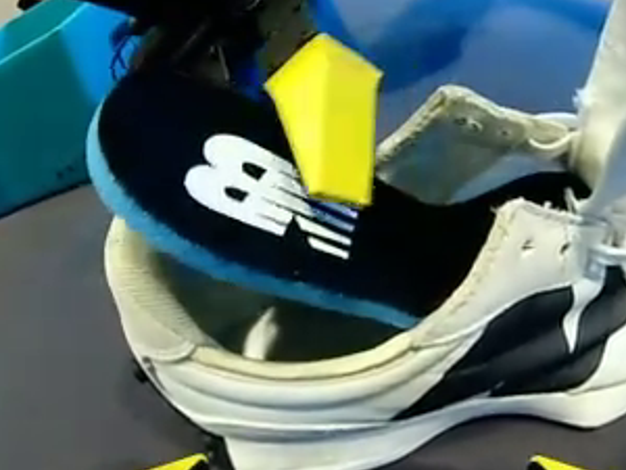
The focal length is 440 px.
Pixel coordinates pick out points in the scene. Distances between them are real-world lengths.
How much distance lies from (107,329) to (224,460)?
0.384ft

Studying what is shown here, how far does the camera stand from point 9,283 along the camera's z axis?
0.980 ft

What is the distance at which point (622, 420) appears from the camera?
151 millimetres

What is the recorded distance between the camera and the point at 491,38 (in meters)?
0.422

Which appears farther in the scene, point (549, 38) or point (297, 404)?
point (549, 38)

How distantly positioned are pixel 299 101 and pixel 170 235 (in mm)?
47

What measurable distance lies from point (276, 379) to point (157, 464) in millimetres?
116

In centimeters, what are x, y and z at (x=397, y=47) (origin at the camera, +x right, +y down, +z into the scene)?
(8.2, -19.8, 42.7)

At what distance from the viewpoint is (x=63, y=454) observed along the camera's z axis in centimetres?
19.3

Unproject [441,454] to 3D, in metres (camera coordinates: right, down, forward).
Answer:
(0.053, 0.092, 0.163)

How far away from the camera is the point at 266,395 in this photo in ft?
0.385

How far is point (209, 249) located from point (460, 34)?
0.453 m

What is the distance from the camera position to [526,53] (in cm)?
39.1

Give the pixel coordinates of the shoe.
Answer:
(545,351)

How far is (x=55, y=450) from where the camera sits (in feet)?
0.642

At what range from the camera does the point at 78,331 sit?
0.818 ft

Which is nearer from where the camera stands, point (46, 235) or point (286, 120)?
point (286, 120)
